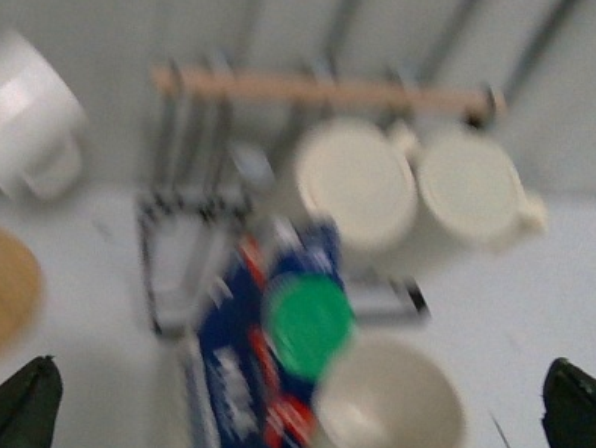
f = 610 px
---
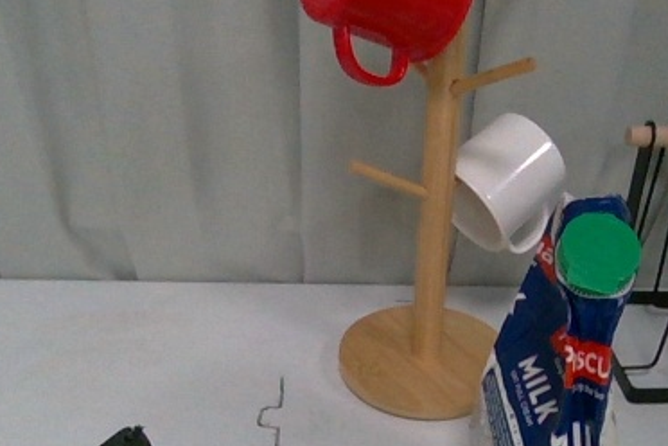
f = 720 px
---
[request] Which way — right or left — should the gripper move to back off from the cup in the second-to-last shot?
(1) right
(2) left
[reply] (1) right
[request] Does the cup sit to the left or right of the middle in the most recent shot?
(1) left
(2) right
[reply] (2) right
